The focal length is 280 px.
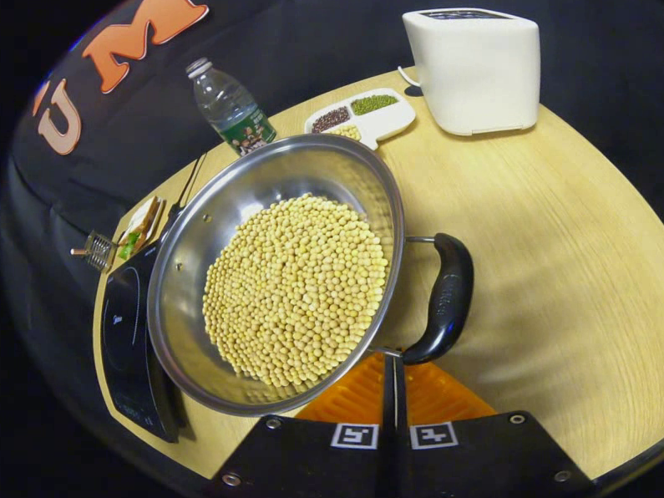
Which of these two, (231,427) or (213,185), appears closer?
(231,427)

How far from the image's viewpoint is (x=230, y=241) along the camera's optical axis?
11.16 inches

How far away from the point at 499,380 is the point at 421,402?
0.084 m

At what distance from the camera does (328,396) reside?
0.094m

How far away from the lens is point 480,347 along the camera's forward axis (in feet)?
0.472

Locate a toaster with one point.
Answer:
(476,67)

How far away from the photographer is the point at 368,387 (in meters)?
0.100

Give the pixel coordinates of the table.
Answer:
[572, 263]

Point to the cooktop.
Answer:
(125, 347)

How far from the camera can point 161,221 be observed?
48.0 cm

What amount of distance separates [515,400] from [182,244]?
331 mm

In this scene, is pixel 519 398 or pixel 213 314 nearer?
pixel 519 398

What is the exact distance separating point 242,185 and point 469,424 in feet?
0.943

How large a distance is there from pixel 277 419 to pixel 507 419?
7.0cm

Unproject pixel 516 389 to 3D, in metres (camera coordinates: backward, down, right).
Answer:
(-0.117, 0.098, 0.106)

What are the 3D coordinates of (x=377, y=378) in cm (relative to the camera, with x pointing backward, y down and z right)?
(-10.7, 6.4, 1.7)

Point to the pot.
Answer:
[276,276]

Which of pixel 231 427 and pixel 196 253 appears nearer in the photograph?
pixel 231 427

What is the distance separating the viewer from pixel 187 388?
15.8 cm

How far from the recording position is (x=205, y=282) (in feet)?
0.892

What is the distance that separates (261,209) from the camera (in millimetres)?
281
